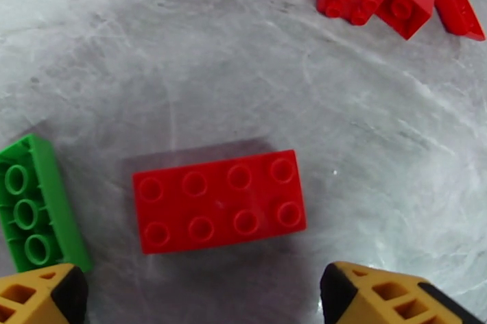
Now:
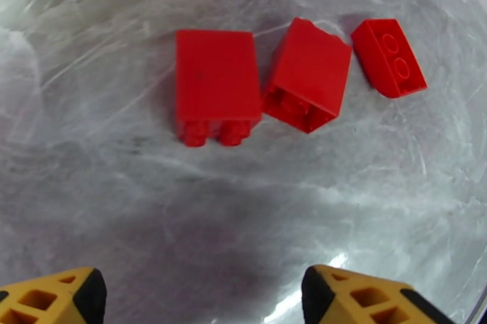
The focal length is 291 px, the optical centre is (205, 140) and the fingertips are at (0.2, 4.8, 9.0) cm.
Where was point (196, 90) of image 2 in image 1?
out of view
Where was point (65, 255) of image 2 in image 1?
[202, 78]
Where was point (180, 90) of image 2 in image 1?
out of view
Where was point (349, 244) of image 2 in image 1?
[438, 137]
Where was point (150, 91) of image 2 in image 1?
out of view
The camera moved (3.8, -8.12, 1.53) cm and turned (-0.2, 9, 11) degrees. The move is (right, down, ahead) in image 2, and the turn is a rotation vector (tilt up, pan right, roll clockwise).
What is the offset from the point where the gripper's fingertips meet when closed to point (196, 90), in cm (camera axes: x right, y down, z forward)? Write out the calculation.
Same point in image 1: out of view, so can't triangulate
Depth by eye ~ 10.5 cm
Right of the camera = (x - centre x) * depth / focal length = (196 - 205) * 10.5 / 291 = -0.3 cm
Down from the camera = (y - centre y) * depth / focal length = (90 - 140) * 10.5 / 291 = -1.8 cm
Offset = (right, down, depth) - fingertips = (-0.3, -1.8, 10.5) - (0.2, 4.8, 9.0) = (-0.5, -6.6, 1.5) cm
Between the fingers? no
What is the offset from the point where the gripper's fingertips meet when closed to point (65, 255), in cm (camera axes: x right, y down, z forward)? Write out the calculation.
Same point in image 1: (202, 78)
Lens distortion: too large to triangulate
Depth by eye ~ 11.6 cm
Right of the camera ~ -6.6 cm
Down from the camera ~ 5.4 cm
Offset = (right, down, depth) - fingertips = (-6.6, 5.4, 11.6) - (0.2, 4.8, 9.0) = (-6.8, 0.6, 2.6) cm
Between the fingers? no
